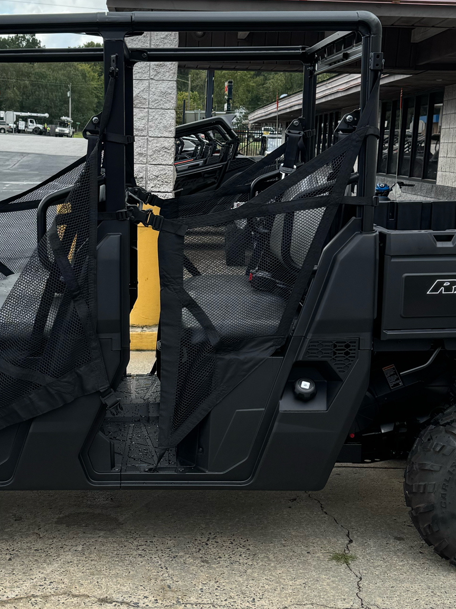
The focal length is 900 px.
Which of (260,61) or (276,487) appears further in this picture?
(260,61)

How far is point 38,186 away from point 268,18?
1285mm

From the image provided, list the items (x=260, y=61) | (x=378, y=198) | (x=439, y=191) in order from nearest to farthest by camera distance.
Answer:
(x=378, y=198) < (x=260, y=61) < (x=439, y=191)

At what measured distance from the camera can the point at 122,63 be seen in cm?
326

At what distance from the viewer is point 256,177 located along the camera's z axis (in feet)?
15.9

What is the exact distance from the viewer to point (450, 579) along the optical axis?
12.2 ft

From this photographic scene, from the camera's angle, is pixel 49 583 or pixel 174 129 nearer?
pixel 49 583

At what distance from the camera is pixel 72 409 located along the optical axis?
340cm

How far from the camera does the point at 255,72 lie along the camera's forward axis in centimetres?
1767

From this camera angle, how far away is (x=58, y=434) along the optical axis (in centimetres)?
341

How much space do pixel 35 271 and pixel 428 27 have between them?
693 centimetres

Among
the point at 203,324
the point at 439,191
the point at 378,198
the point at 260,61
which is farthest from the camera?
the point at 439,191

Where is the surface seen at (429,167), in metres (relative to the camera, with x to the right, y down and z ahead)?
(3.61, -2.47, 16.66)

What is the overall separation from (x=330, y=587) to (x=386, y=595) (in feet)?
0.72

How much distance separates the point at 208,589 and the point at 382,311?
4.22ft

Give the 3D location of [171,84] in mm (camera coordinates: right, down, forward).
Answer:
(-477, -1836, 7545)

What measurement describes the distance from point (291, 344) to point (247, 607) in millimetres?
1017

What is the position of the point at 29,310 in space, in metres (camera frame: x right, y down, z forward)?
(-0.74, 0.02, 3.30)

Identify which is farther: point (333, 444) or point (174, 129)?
point (174, 129)

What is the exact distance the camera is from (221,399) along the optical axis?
344 cm

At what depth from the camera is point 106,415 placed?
352cm

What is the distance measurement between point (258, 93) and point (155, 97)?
71.1 m

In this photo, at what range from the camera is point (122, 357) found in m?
3.39
